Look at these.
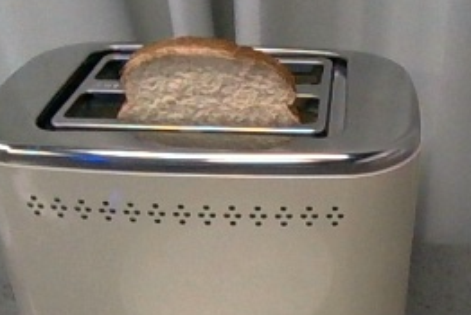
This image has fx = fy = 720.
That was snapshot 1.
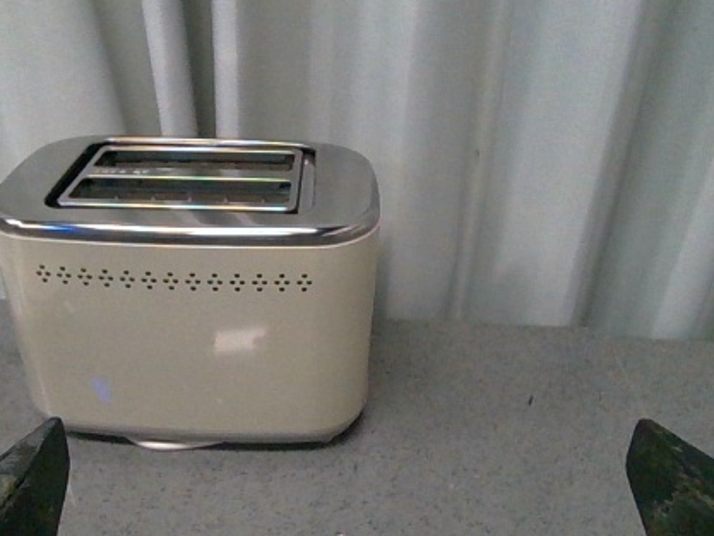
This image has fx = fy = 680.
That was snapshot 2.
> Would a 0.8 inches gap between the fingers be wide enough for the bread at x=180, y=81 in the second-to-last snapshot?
Nope.
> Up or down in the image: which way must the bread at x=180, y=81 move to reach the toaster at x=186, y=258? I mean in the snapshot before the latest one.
Down.
